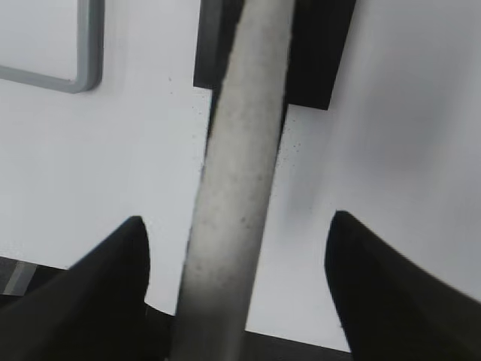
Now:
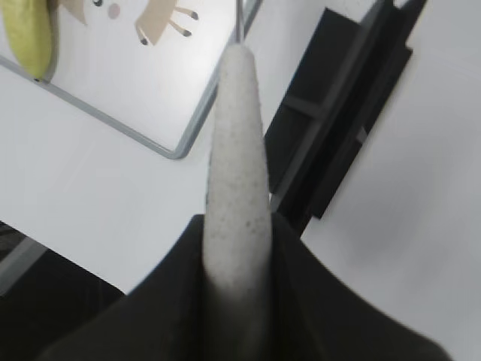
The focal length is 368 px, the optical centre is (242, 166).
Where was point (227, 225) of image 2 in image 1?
moved
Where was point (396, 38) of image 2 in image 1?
out of view
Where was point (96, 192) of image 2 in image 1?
[8, 170]
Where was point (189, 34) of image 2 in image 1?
out of view
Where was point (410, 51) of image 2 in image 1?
out of view
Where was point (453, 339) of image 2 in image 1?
out of view
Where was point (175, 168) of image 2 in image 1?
[92, 104]
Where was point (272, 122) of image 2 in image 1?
out of view
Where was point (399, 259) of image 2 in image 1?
[462, 136]
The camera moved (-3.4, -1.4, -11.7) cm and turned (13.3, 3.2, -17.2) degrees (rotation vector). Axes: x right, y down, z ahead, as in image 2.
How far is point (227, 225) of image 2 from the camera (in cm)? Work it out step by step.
In image 1: it moved, so can't triangulate
Estimated depth ≈ 9.3 cm
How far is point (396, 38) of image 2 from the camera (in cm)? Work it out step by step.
In image 1: out of view, so can't triangulate
Estimated depth ≈ 18.6 cm
